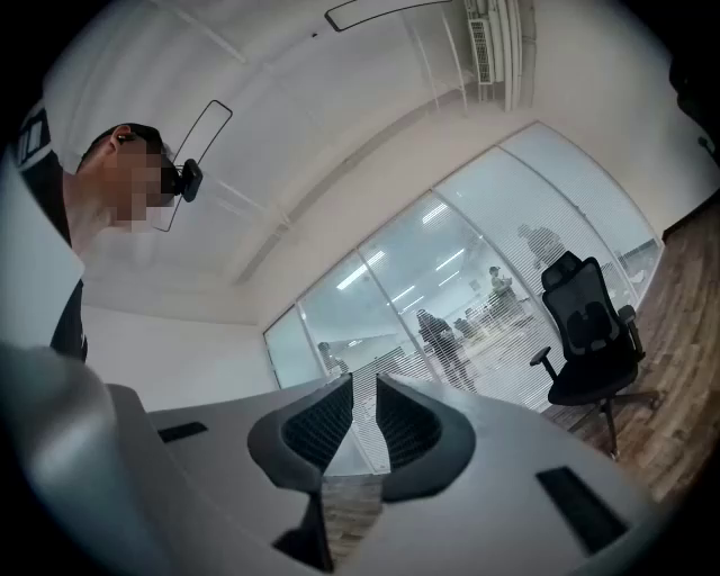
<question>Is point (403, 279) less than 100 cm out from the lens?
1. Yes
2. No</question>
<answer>2</answer>
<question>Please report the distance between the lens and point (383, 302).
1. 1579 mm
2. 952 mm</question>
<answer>1</answer>
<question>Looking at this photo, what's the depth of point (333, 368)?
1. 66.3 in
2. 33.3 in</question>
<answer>1</answer>
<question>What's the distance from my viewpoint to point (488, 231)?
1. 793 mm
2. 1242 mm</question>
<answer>2</answer>
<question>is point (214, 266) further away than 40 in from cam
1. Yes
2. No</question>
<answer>1</answer>
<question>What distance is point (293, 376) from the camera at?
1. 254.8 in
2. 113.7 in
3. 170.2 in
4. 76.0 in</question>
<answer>4</answer>
